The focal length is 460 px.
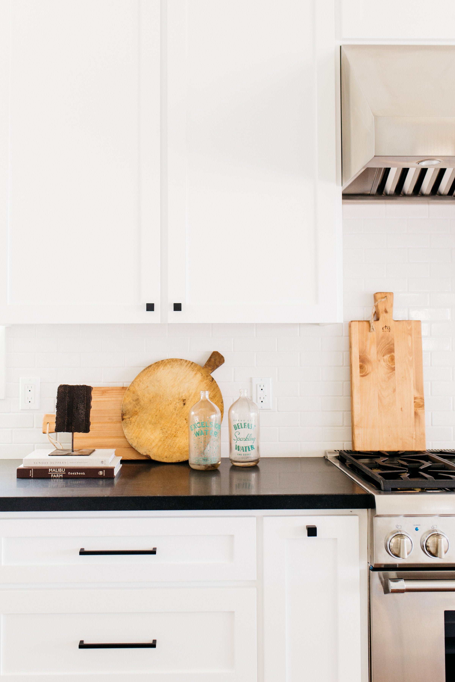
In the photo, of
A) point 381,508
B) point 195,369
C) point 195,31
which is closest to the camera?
point 381,508

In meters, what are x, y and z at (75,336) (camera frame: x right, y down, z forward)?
(-0.62, -0.02, 1.89)

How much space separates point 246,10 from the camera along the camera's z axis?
1.54 metres

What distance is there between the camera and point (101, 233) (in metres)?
1.54

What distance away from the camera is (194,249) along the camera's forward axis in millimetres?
1545

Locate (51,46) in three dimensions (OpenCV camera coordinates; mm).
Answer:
(-592, -988, 1544)

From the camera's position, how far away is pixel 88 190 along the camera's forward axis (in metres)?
1.54

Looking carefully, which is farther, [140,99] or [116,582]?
[140,99]

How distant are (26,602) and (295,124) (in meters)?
1.70

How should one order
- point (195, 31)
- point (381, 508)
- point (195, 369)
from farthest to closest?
point (195, 369), point (195, 31), point (381, 508)

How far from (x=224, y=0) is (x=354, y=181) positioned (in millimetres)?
756

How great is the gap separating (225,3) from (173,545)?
5.70 feet

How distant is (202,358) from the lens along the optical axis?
6.24 feet

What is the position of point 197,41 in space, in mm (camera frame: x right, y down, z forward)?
(-100, -1007, 1544)

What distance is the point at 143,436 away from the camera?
180 centimetres

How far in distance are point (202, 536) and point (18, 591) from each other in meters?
0.54

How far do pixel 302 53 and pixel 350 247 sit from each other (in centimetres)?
73

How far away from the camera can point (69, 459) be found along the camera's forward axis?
155cm

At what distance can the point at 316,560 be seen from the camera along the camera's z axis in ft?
4.31

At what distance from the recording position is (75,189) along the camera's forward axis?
154cm

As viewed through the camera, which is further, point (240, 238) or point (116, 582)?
point (240, 238)

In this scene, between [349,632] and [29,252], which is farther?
[29,252]

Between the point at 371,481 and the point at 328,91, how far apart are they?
4.26 feet
